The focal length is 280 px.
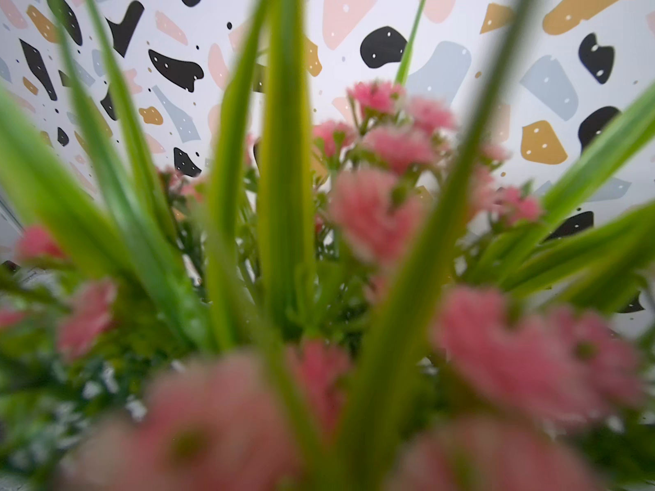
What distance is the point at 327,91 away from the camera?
24.5cm

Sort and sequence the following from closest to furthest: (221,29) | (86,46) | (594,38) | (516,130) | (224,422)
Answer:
1. (224,422)
2. (594,38)
3. (516,130)
4. (221,29)
5. (86,46)

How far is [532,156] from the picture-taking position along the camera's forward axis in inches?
8.48

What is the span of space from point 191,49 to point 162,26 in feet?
0.100

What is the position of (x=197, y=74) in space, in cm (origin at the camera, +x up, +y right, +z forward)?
(15.8, -12.7, 27.8)

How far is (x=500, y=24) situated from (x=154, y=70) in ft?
1.041

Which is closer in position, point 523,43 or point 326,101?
point 523,43

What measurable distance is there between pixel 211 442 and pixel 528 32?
0.253 meters

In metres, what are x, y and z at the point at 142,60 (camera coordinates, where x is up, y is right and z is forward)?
(0.176, -0.188, 0.290)

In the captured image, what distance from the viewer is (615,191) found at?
0.208 meters

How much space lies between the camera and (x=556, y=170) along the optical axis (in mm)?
215

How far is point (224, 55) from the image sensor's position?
0.258 m

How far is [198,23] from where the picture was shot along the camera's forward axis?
0.250m

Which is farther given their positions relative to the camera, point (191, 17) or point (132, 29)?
point (132, 29)

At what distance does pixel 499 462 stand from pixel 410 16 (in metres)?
0.244

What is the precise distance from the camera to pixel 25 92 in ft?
1.225

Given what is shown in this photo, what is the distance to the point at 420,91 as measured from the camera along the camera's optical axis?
0.720 ft

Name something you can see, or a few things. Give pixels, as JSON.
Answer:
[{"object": "pink plant", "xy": [379, 203]}]
